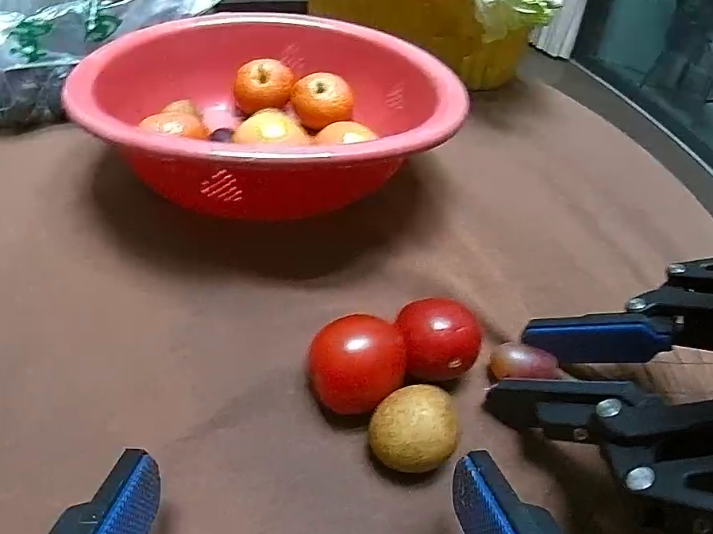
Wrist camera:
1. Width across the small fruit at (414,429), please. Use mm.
27 mm, roughly.
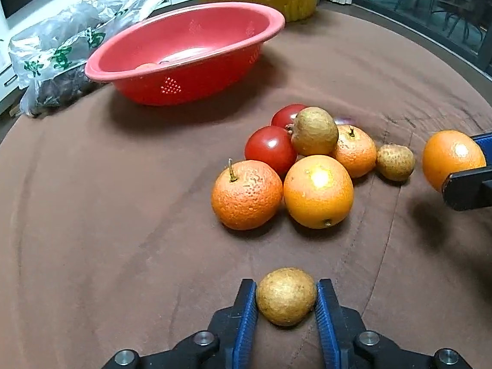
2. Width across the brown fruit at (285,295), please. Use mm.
25 mm, roughly.
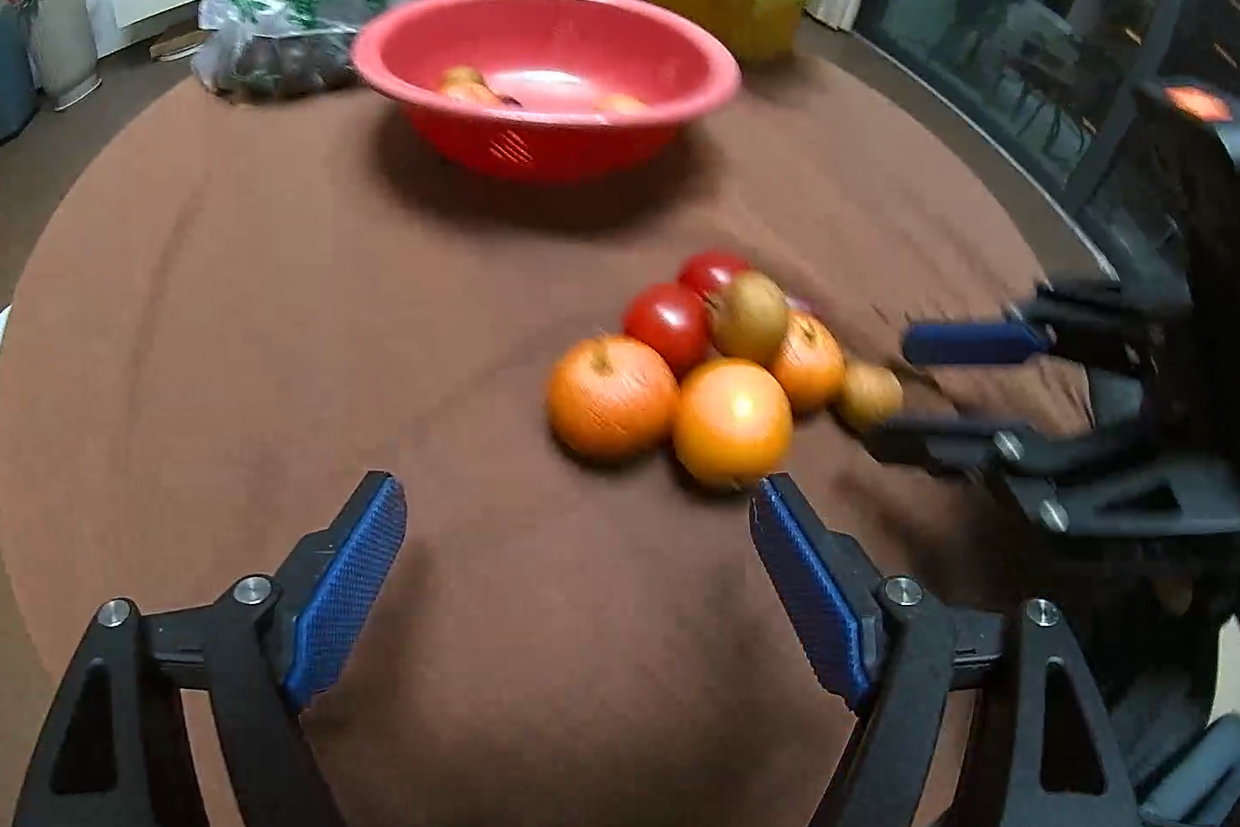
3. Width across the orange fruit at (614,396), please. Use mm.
39 mm, roughly.
